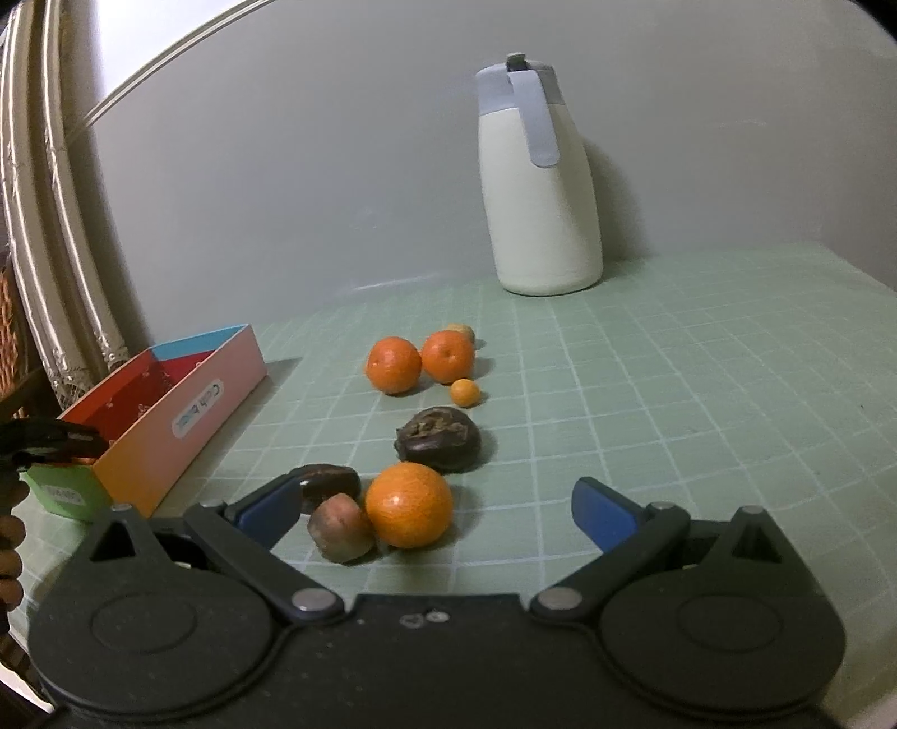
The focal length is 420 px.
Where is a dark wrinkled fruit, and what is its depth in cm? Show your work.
Location: (438, 439)
Edge pixels: (400, 427), (480, 447)
Apparent size = sqrt((480 - 400)**2 + (447 - 427)**2) = 82 px
Real size ~ 4.6 cm
Depth = focal length * real size / apparent size = 420 * 4.6 / 82 = 23.6 cm
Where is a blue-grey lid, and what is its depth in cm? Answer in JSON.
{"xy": [495, 91], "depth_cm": 36.8}
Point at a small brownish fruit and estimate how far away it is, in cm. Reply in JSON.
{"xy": [339, 526], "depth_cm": 17.3}
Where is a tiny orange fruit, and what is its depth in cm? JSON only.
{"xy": [464, 391], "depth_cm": 28.3}
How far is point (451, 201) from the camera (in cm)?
54.8
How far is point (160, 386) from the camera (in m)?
0.439
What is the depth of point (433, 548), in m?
0.184
